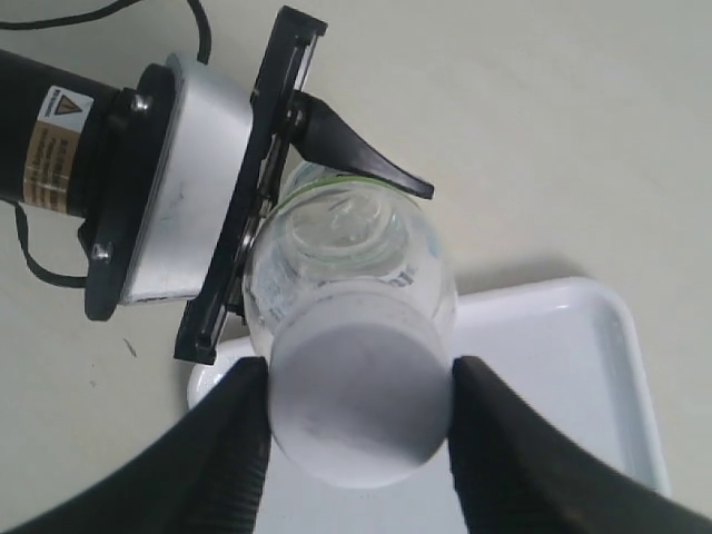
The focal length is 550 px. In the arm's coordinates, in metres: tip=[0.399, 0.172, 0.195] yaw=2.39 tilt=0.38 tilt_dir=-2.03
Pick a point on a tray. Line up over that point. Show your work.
Tray: at (556, 367)
Spot straight below the gripper: (389, 303)
Offset right in the picture ≈ 0.099 m
Offset up in the picture ≈ -0.034 m
Picture right, in the arm's axes = (cos(yaw), sin(yaw)) = (cos(2.39), sin(2.39)) = (-0.731, 0.683)
Picture up, in the arm's axes = (-sin(yaw), cos(yaw)) = (-0.683, -0.731)
Move = offset right · picture right + offset up · picture up = 0.099 · (-0.731, 0.683) + (-0.034) · (-0.683, -0.731) = (-0.049, 0.092) m
Goal = tip + move = (0.399, 0.172) + (-0.049, 0.092) = (0.350, 0.264) m
Distance to move = √((-0.049)² + 0.092²) = 0.104 m
Lined up before moving (within 0.02 m)? 0.104 ≥ 0.02, so no
